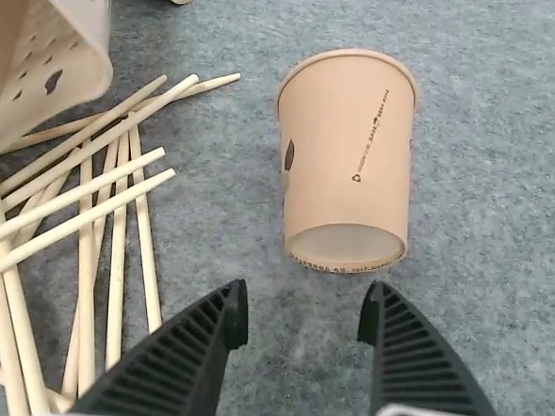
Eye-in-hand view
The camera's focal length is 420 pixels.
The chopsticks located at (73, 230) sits 18.7 cm from the camera.
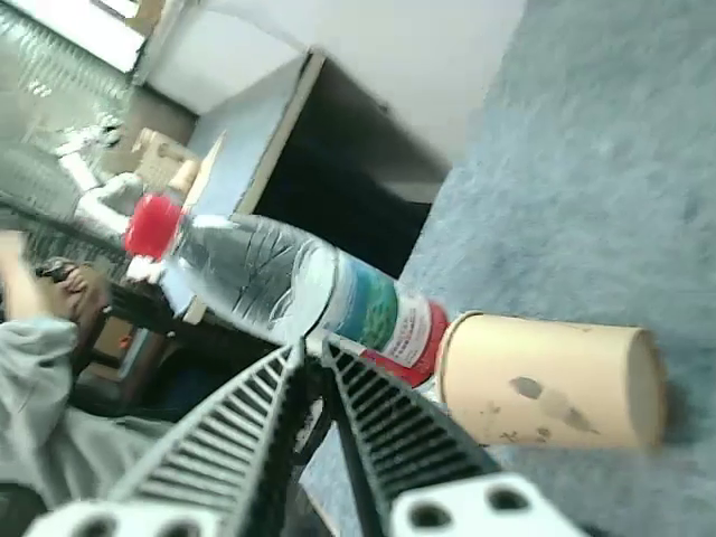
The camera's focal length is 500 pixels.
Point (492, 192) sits 37.1 cm from the camera.
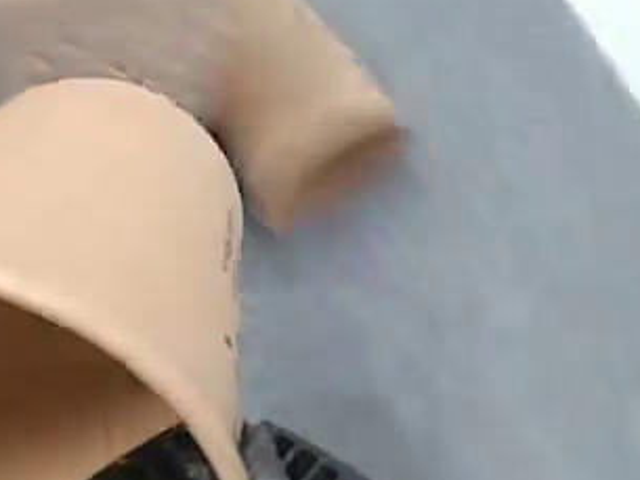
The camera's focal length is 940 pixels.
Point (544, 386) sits 41.5 cm from the camera.
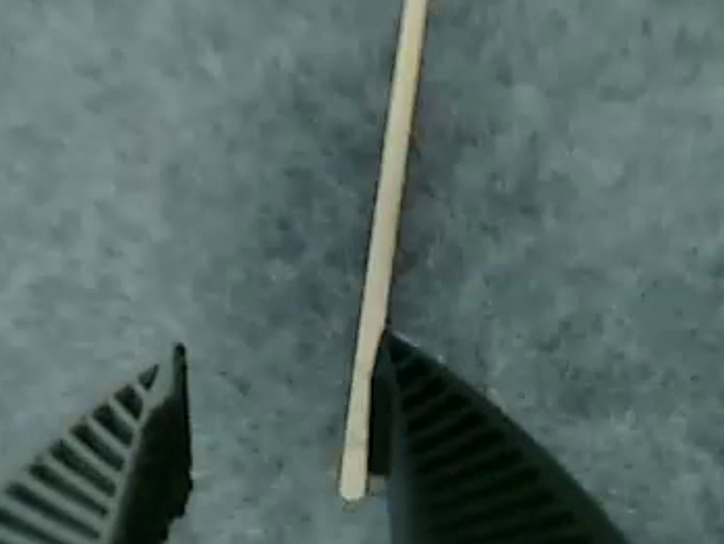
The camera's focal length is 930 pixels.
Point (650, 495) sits 19.7 cm from the camera.
